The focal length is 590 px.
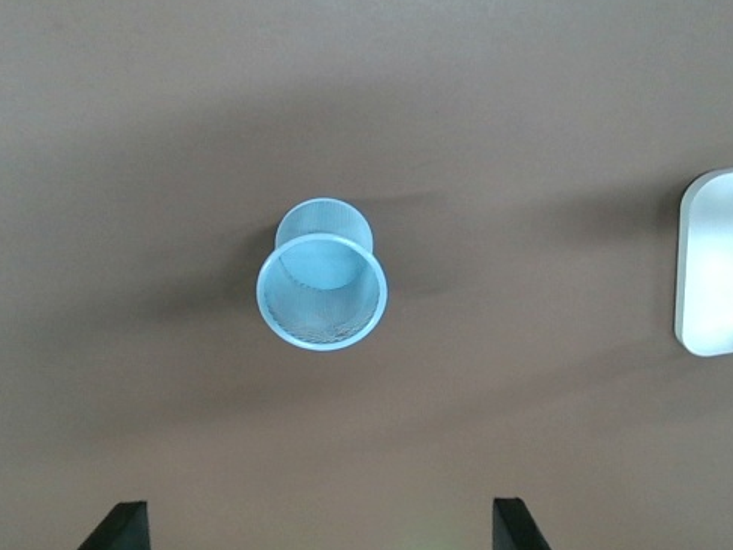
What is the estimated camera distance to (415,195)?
0.481 metres

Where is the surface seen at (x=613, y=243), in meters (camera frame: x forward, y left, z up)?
(0.501, -0.211, 0.027)

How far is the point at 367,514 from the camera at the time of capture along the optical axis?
0.609 metres

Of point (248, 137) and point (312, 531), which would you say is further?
point (312, 531)

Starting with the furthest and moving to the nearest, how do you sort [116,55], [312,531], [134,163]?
[312,531] → [134,163] → [116,55]

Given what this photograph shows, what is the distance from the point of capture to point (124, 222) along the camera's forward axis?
0.481m

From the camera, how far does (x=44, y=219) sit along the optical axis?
18.80 inches

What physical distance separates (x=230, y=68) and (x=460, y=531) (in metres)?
0.511

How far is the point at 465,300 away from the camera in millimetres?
518

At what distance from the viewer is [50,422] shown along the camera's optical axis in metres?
0.552

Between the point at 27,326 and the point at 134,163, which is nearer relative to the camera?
the point at 134,163

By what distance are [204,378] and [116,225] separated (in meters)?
0.160

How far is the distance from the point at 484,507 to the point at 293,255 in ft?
1.128

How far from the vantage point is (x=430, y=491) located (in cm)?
60.0

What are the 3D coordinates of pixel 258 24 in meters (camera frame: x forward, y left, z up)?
(0.429, 0.079, 0.182)

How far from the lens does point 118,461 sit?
1.879 feet

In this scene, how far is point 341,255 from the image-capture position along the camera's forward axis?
487mm

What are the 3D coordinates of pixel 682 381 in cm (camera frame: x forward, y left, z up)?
(55.7, -30.4, -10.3)

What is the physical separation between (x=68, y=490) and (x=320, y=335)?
35.7 centimetres

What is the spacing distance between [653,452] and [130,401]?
52.3 centimetres

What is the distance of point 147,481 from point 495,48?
0.516m

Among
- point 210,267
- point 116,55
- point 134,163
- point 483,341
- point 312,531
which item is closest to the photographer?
point 116,55
